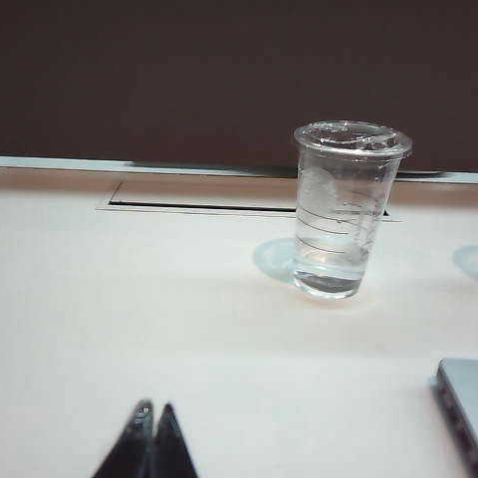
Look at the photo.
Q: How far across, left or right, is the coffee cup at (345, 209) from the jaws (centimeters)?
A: 12.8 centimeters to the right
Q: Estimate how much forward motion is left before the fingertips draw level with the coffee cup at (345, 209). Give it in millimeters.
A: 281 millimeters
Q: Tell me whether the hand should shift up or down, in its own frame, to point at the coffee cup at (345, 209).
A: down
